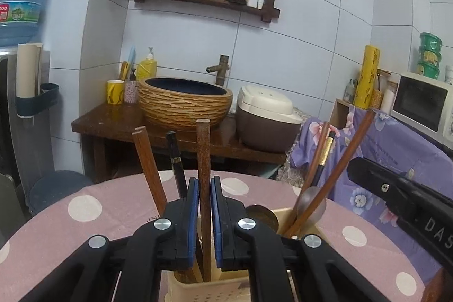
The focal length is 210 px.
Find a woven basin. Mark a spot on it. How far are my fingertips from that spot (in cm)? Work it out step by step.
Where the fingertips would meet: at (204, 184), depth ≈ 13.1 cm
Woven basin: at (174, 103), depth ≈ 67.9 cm
Ahead = object depth − fingertip depth = 67.9 − 13.1 = 54.8 cm
Right of the fingertips ≈ -9.9 cm
Down from the fingertips ≈ -11.7 cm
Total distance = √(ahead² + right² + down²) = √(54.8² + (-9.9)² + (-11.7)²) = 56.9 cm
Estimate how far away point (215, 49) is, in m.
1.023
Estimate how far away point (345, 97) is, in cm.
108.5
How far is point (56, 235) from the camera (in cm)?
24.7
